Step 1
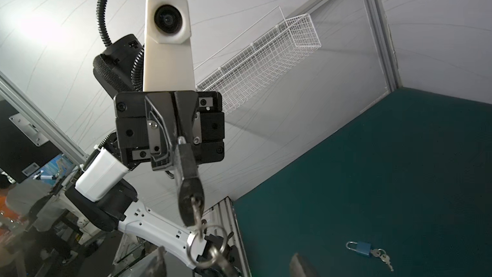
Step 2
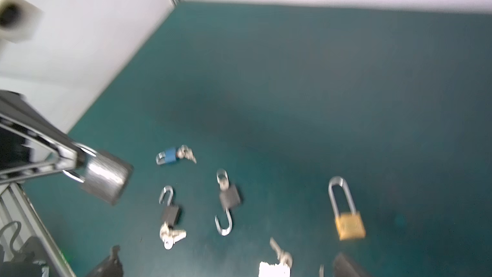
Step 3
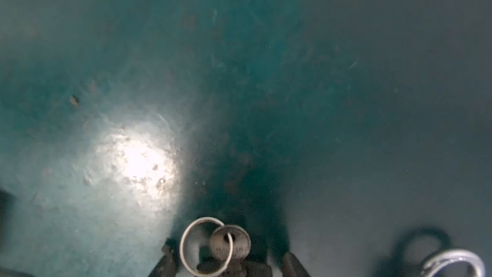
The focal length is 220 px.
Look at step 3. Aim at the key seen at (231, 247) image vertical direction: up
